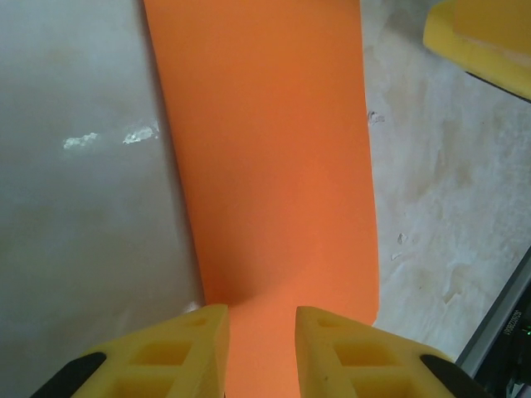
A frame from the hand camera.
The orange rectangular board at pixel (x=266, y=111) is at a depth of 101 millimetres.
